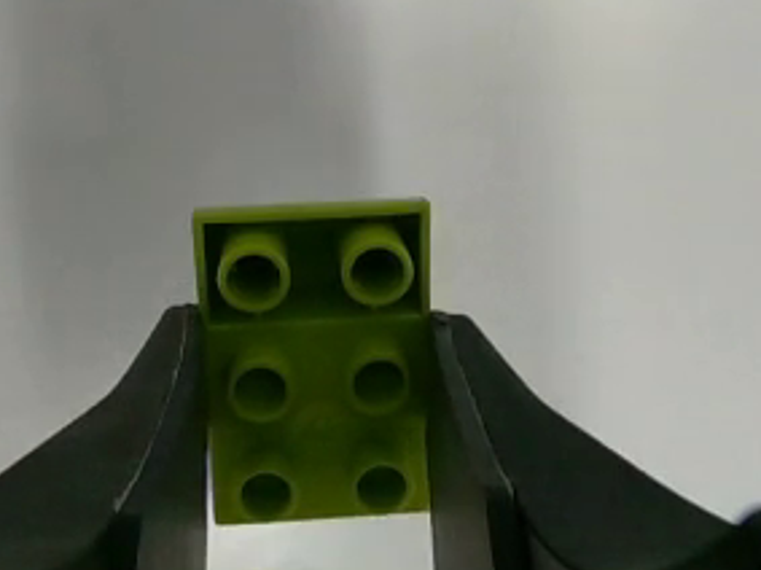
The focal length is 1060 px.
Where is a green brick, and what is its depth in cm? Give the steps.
Pixel: (313, 294)
Endpoints: (309, 204), (328, 515)
Apparent size = √((328 − 309)² + (515 − 204)²) = 312 px
Real size ≈ 4.3 cm
Depth = focal length × real size / apparent size = 1060 × 4.3 / 312 = 14.6 cm
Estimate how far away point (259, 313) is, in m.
0.14
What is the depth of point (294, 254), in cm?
14.1
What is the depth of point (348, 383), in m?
0.14
